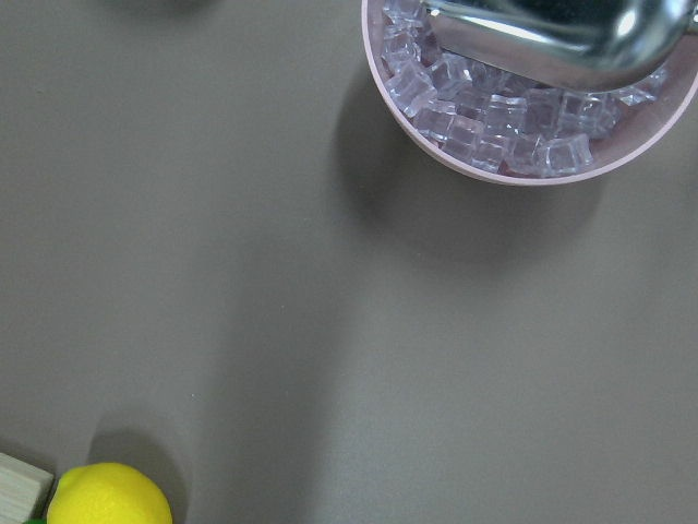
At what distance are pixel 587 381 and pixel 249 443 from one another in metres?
0.258

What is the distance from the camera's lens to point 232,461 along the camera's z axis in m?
0.382

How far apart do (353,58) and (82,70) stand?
0.214 meters

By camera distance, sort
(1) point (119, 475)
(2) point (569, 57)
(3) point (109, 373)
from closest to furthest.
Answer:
(2) point (569, 57) → (1) point (119, 475) → (3) point (109, 373)

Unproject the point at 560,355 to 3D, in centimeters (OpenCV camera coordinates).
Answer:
(15.6, 7.1, 37.6)

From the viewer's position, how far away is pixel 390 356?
38.1 centimetres

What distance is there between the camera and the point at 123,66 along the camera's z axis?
39.6 cm

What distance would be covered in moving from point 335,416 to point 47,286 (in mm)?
245

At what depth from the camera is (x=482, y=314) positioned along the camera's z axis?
379 millimetres

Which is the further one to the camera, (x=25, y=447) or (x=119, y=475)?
(x=25, y=447)

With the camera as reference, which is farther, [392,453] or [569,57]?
[392,453]

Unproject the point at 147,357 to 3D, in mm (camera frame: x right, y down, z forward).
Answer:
(-155, 74, 387)

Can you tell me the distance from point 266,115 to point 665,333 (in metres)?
0.343

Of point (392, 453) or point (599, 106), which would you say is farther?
point (392, 453)

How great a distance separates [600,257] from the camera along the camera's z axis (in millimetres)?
378

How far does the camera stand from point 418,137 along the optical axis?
0.294 m

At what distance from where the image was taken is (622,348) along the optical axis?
37.5 centimetres

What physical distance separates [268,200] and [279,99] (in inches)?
3.09

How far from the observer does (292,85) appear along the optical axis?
39.0 centimetres

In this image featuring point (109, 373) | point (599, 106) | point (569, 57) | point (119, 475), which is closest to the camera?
point (569, 57)

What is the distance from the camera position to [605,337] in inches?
14.80

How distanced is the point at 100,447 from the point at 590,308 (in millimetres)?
386

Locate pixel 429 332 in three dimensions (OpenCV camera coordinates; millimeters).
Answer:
(59, 54, 380)
